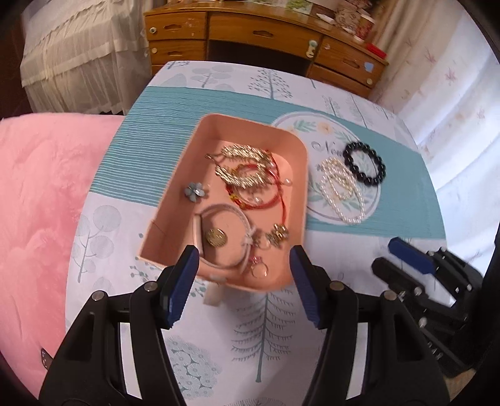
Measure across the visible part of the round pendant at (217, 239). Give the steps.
Actual span ≈ 2.1 cm
Edge pixels: (210, 229), (222, 246)
Span in pixels = √((222 − 210)² + (246 − 229)²) = 21 px
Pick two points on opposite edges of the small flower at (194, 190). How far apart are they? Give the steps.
Actual span ≈ 2.1 cm
Edge pixels: (186, 197), (202, 185)
Span in pixels = √((202 − 186)² + (197 − 185)²) = 20 px
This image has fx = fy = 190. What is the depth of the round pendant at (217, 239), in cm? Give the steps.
Distance = focal length × actual span ÷ span in pixels = 190 × 2.1 ÷ 21 = 19.0 cm
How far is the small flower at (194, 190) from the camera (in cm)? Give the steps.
Distance = focal length × actual span ÷ span in pixels = 190 × 2.1 ÷ 20 = 19.9 cm
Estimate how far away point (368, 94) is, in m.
0.73
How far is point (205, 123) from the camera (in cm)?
21.4
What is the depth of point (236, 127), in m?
0.23
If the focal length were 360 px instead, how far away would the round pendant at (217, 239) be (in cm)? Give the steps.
Distance = focal length × actual span ÷ span in pixels = 360 × 2.1 ÷ 21 = 36.0 cm
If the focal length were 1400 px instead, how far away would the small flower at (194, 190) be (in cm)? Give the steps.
Distance = focal length × actual span ÷ span in pixels = 1400 × 2.1 ÷ 20 = 147.0 cm
